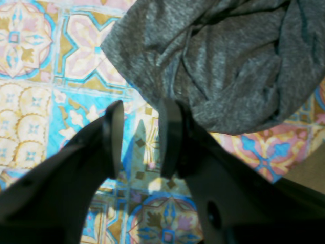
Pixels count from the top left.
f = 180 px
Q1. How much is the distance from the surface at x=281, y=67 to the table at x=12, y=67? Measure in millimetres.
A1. 264 mm

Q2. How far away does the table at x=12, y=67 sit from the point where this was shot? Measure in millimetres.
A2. 180 mm

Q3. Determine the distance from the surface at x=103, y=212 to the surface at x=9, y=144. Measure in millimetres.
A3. 121 mm

